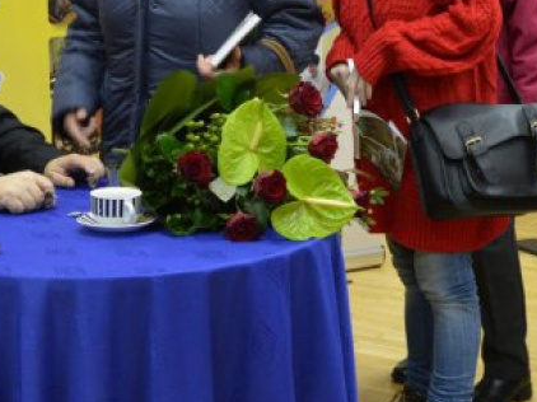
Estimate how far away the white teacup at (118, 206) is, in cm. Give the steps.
Endpoints: (89, 206), (141, 206)
Actual size: about 8.5 cm
Apparent size = 141 - 89 = 52 px
Focal length: about 1270 px
Distance from the camera = focal length * actual size / apparent size = 1270 * 8.5 / 52 = 207.6 cm
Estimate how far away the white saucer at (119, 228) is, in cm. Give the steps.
Endpoints: (75, 221), (152, 225)
Actual size: about 12.9 cm
Apparent size = sqrt((152 - 75)^2 + (225 - 221)^2) = 77 px
Distance from the camera = focal length * actual size / apparent size = 1270 * 12.9 / 77 = 212.8 cm
